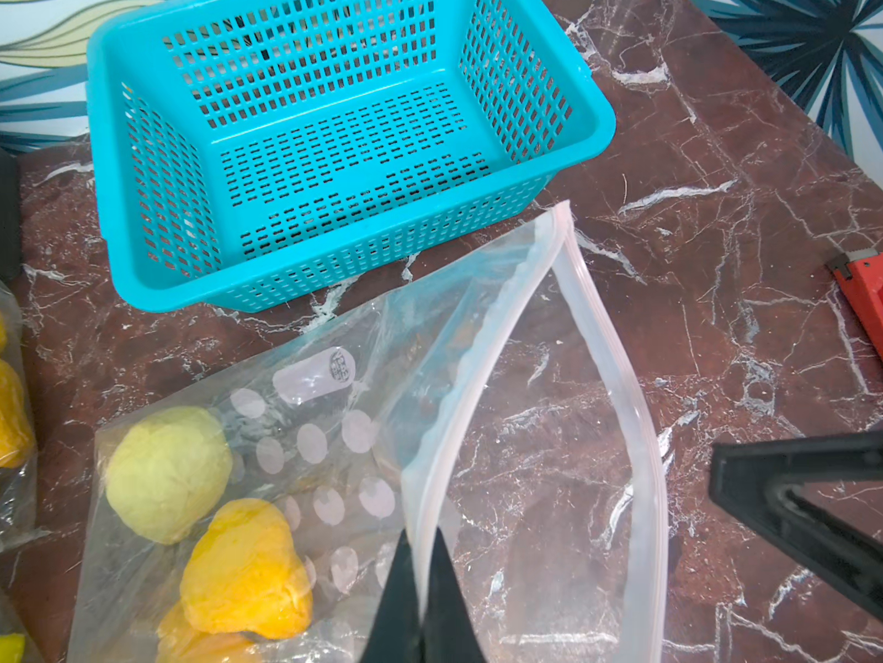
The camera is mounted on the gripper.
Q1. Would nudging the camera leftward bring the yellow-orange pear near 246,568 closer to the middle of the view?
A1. yes

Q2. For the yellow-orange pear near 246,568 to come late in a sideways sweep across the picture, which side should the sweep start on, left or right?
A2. right

